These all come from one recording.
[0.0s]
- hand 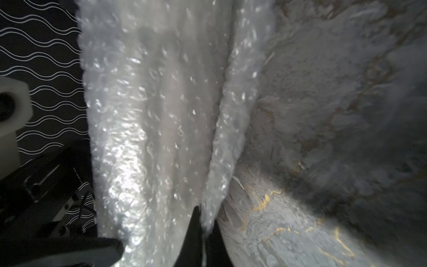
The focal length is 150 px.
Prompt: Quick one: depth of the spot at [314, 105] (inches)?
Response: 3.5

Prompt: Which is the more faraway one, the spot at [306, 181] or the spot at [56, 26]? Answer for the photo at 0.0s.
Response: spot at [56, 26]

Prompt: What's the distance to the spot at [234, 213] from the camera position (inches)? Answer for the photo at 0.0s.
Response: 5.4

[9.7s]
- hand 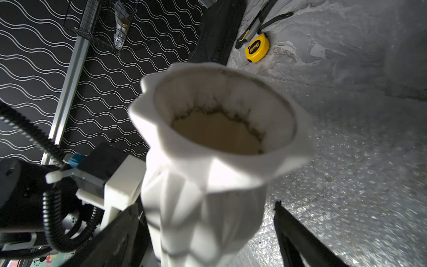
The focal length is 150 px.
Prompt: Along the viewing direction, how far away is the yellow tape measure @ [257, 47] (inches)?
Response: 14.5

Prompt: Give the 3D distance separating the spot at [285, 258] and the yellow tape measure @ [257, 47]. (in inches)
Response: 15.5

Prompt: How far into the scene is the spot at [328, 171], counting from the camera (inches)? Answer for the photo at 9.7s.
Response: 8.8

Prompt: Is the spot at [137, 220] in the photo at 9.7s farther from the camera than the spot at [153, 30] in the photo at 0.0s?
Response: yes

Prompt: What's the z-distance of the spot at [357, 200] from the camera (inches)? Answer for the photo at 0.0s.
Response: 3.2

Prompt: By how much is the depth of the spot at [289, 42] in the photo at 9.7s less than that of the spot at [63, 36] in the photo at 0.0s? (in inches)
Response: 4.4

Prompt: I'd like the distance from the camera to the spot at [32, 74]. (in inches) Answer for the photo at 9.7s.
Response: 18.1

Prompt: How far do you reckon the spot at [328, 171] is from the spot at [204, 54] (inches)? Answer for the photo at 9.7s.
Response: 17.9

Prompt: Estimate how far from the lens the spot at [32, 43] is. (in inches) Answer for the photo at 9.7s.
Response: 17.3

